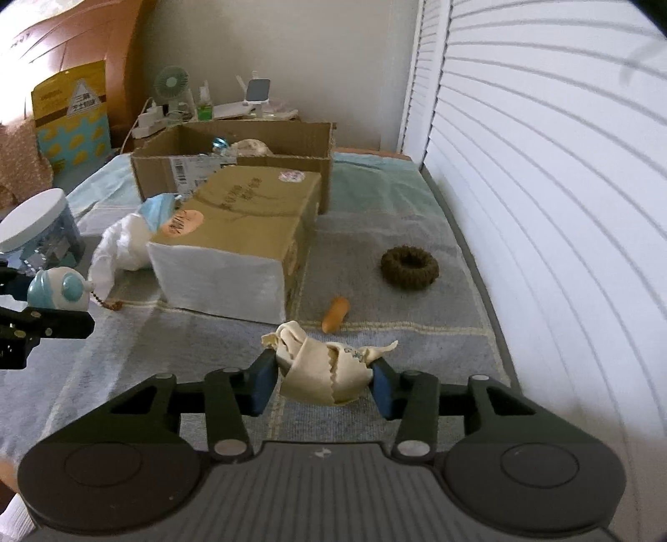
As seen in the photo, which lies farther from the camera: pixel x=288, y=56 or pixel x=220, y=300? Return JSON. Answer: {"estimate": "pixel x=288, y=56"}
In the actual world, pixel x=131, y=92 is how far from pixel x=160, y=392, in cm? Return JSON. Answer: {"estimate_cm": 104.9}
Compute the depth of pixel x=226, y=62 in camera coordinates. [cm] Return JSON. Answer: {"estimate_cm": 78.5}
